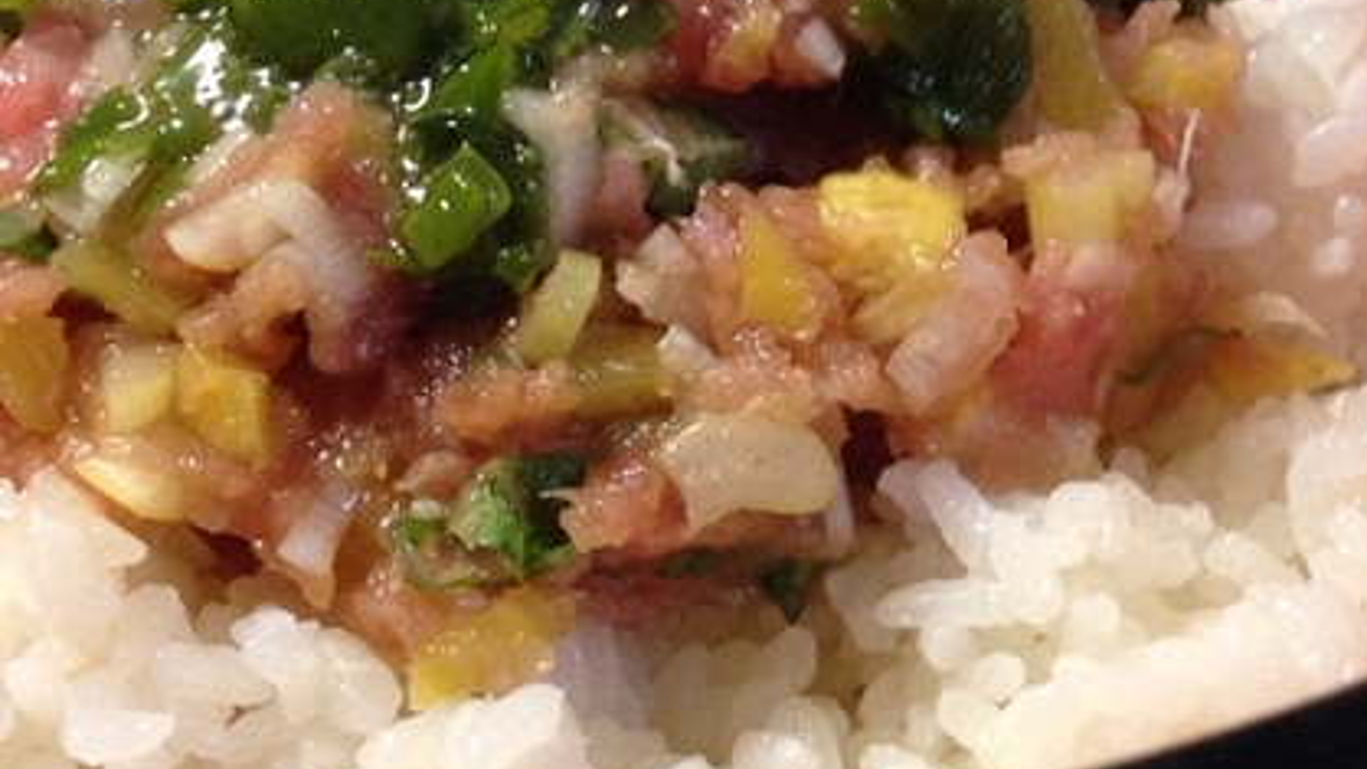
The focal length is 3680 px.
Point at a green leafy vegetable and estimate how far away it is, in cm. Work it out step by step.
Pixel: (492, 528)
Opposite edges: (400, 571), (583, 479)
Size in pixels = √((583 − 400)² + (571 − 479)²) = 205 px
Actual size ≈ 1.5 cm
Depth = focal length × actual size ÷ size in pixels = 3680 × 1.5 ÷ 205 = 26.9 cm
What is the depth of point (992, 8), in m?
0.288
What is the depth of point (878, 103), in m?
0.288
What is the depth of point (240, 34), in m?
0.279
